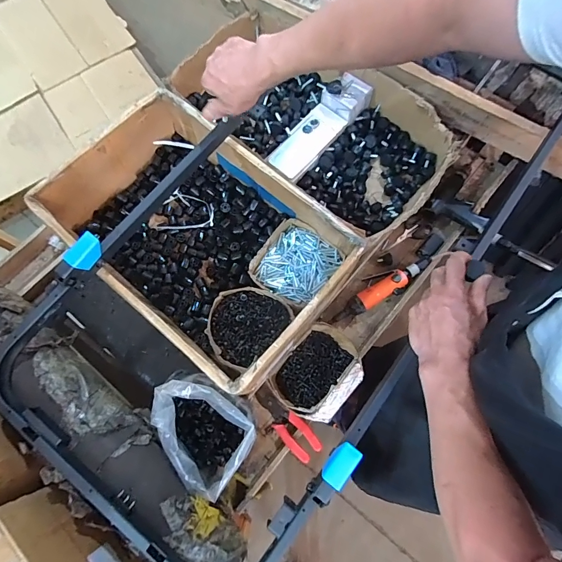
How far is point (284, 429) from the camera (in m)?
0.713
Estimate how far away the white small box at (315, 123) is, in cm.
80.6
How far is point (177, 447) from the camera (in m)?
0.565
